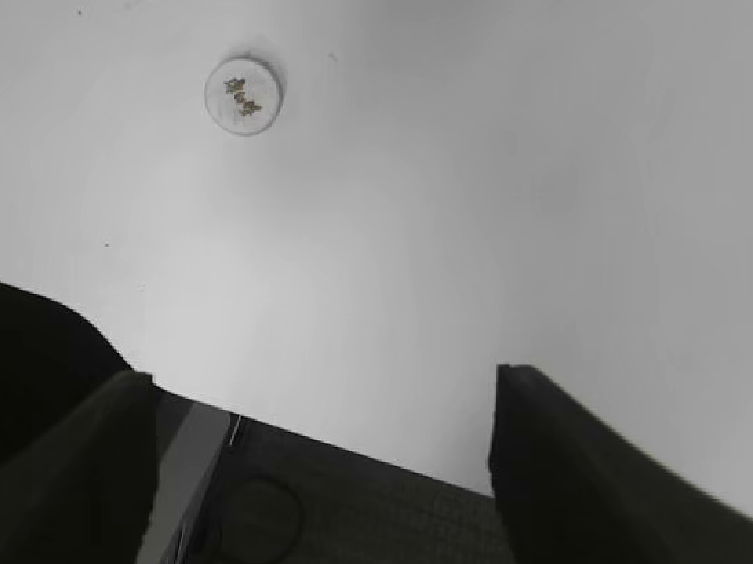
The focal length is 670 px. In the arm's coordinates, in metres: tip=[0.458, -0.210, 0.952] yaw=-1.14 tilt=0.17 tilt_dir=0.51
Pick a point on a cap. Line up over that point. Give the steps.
Cap: pixel (244, 97)
Spot straight below the gripper: (326, 237)
Gap right in the image ~ -0.031 m
Gap up in the image ~ 0.056 m
Image right, in the arm's axes = (cos(yaw), sin(yaw)) = (cos(-1.14), sin(-1.14)) = (0.418, -0.909)
Image up, in the arm's axes = (-sin(yaw), cos(yaw)) = (0.909, 0.418)
Move = gap right * image right + gap up * image up = -0.031 * (0.418, -0.909) + 0.056 * (0.909, 0.418) = (0.038, 0.052) m
Goal = tip + move = (0.458, -0.210) + (0.038, 0.052) = (0.496, -0.158) m
Length of the move = sqrt(0.038**2 + 0.052**2) = 0.064 m
Lined up already (within 0.02 m)? 0.064 >= 0.02, so no
